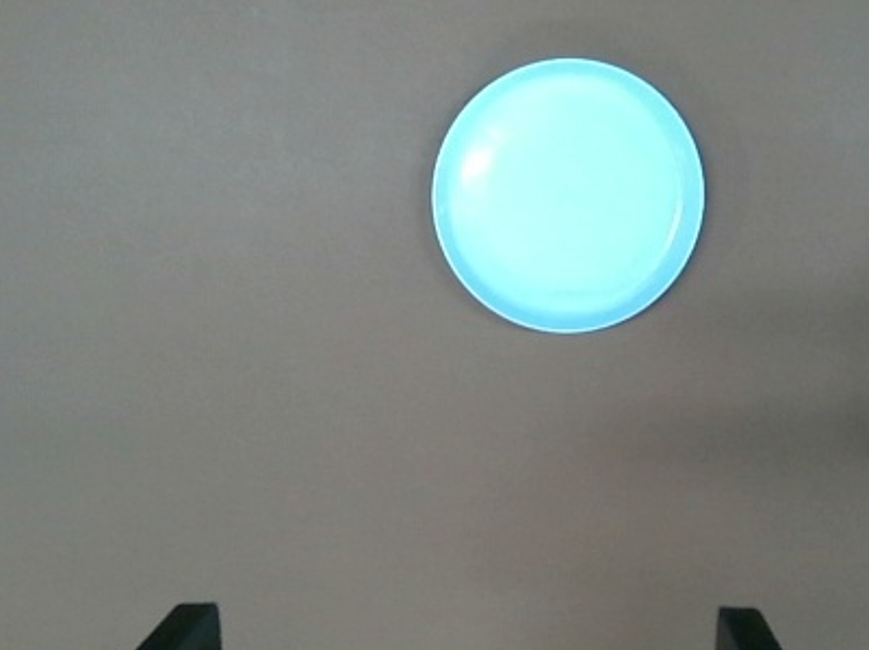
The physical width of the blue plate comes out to 18.7 centimeters.
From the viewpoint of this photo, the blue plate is 58.3 centimeters away.
